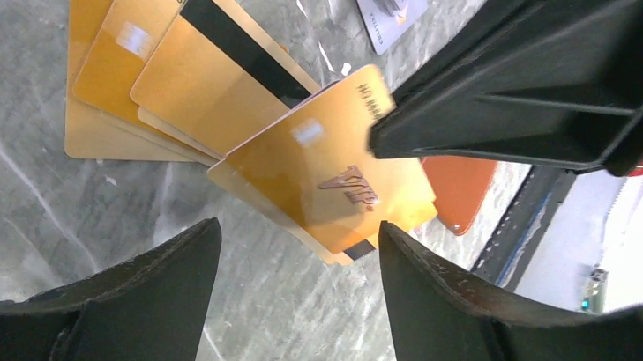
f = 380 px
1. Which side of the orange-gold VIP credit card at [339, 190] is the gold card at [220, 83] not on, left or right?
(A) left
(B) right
B
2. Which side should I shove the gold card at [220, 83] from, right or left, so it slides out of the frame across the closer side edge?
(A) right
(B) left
A
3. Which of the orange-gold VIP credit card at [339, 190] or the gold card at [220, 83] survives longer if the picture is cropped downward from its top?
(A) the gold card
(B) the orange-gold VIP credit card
B
